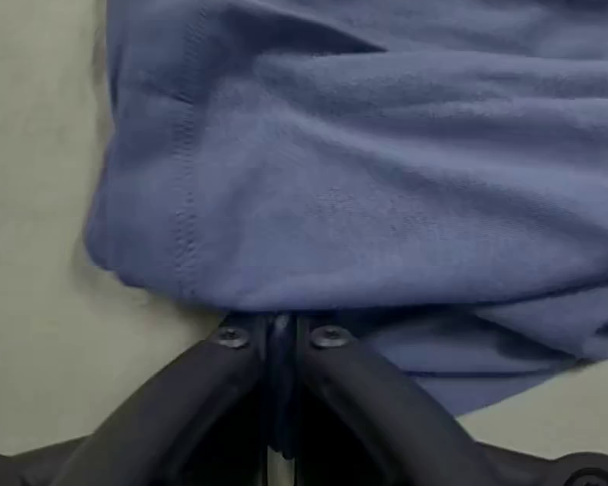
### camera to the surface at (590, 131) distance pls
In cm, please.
Approximately 12.8 centimeters.

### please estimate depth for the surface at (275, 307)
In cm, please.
Approximately 10.3 centimeters.

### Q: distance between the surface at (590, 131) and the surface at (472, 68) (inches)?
Approximately 1.9 inches.

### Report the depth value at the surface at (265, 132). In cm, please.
Approximately 11.5 centimeters.

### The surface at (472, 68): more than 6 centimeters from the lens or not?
Yes.

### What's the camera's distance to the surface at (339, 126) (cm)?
Approximately 12.1 centimeters.

